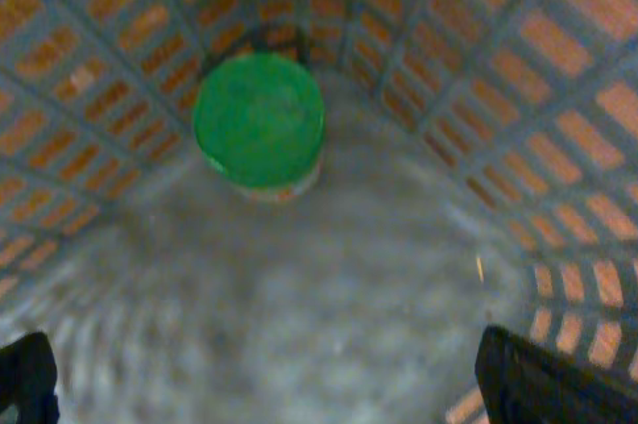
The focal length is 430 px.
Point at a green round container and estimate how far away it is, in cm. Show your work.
Position in the image: (260, 102)
Edges: (194, 127), (323, 127)
Size in pixels = 323 - 194 = 129 px
Actual size ~ 6.4 cm
Distance from the camera = focal length * actual size / size in pixels = 430 * 6.4 / 129 = 21.3 cm
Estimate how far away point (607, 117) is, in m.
0.142
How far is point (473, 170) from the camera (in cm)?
23.6
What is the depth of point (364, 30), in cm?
22.5
